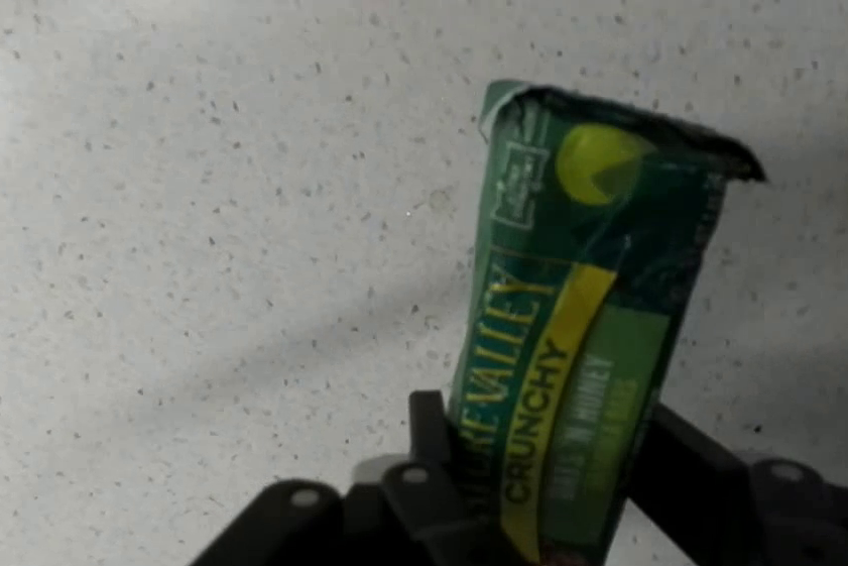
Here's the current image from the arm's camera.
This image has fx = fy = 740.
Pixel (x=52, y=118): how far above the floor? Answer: Its height is 0.0 inches.
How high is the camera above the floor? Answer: It's 9.5 inches up.
